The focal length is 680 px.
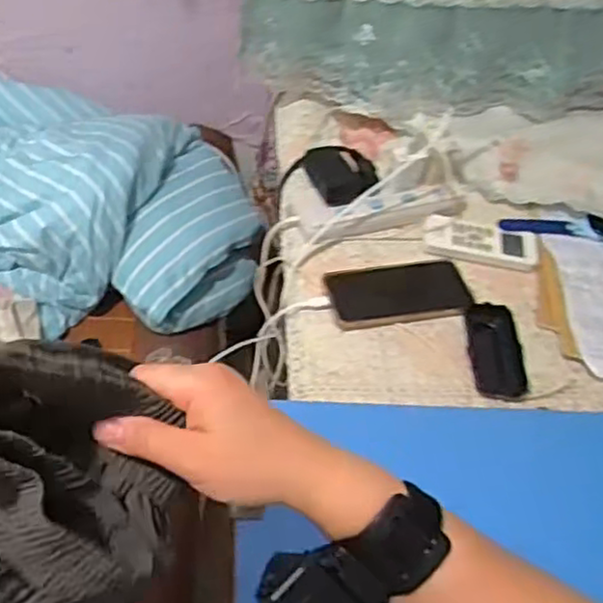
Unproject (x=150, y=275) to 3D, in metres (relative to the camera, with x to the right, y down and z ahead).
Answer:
(-0.246, -0.043, 1.078)

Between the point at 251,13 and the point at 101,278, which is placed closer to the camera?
the point at 251,13

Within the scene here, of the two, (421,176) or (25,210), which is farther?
(25,210)

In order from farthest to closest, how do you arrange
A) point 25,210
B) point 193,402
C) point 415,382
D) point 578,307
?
point 25,210
point 578,307
point 415,382
point 193,402

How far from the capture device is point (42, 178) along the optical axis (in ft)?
3.369

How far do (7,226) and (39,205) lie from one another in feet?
0.211

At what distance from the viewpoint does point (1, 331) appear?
3.239 ft

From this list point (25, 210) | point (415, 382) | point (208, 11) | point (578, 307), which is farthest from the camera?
point (208, 11)

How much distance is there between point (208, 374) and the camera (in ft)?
1.129

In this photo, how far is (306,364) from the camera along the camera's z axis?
758 mm

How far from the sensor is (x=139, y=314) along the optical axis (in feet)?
3.586

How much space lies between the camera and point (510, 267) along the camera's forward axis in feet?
2.872

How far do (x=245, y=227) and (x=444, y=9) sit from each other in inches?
17.62

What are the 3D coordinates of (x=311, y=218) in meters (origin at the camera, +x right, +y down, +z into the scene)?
(0.008, -0.103, 0.857)

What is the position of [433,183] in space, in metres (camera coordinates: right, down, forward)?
(0.158, -0.147, 0.896)

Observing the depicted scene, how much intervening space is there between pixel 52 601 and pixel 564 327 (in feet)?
2.112

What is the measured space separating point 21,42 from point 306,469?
1.209 metres

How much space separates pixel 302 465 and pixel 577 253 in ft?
2.177

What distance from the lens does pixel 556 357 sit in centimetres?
80.0

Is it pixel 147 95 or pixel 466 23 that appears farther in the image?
pixel 147 95

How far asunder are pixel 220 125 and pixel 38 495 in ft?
4.040

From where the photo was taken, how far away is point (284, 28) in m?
0.910

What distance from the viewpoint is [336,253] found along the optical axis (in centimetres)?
86.2
